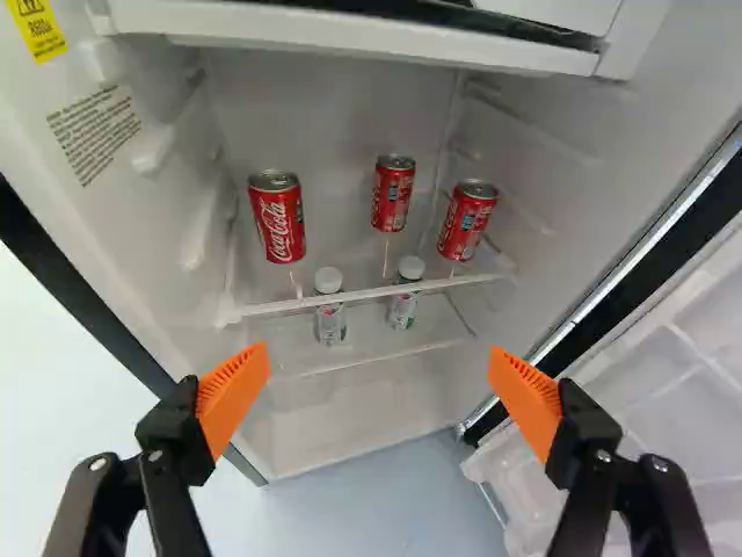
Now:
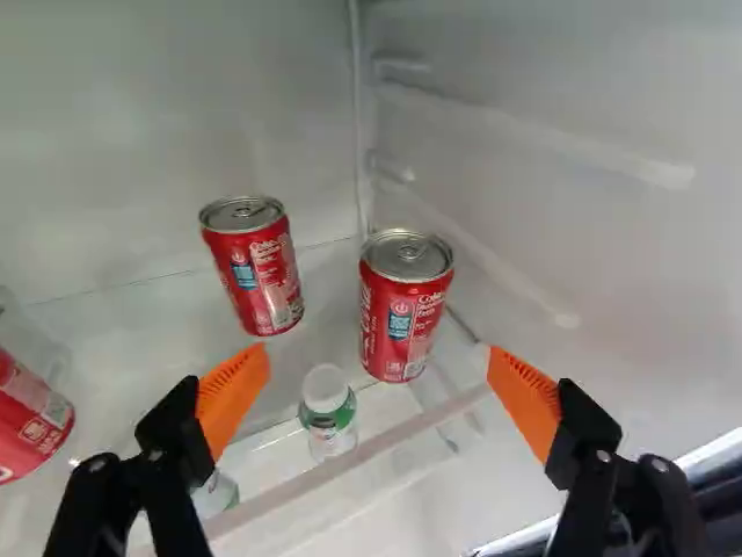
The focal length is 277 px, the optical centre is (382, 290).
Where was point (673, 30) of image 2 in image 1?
[597, 106]
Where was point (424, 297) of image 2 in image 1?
[483, 207]
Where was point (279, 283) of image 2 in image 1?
[404, 201]
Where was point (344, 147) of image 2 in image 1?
[437, 133]
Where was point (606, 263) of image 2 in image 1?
[566, 200]
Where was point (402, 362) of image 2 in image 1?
[463, 246]
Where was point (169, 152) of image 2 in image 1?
[345, 124]
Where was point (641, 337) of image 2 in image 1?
[575, 232]
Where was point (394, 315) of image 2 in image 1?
[467, 215]
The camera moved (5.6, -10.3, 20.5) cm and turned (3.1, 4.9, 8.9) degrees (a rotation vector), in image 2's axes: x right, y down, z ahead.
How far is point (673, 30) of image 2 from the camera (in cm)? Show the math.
In image 1: (597, 106)
Lens distortion: too large to triangulate
Depth by eye ≈ 9.3 cm
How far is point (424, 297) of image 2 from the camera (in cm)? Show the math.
In image 1: (483, 207)
Lens distortion: small
Without the rotation = (483, 207) rotated by (-3.1, -4.9, -8.9) degrees = (443, 213)
Disparity in y = 213 − 297 = -84 px
Pixels from centre = 213 − 290 = -77 px
Depth = (focal length × move down − pixels from centre × move ahead) ÷ disparity = (277 × (-10.3) − (-77) × 20.5) ÷ (-84) = (-2853.1 − (-1578.5)) ÷ (-84) = -1274.6 ÷ (-84) = 15.2 cm
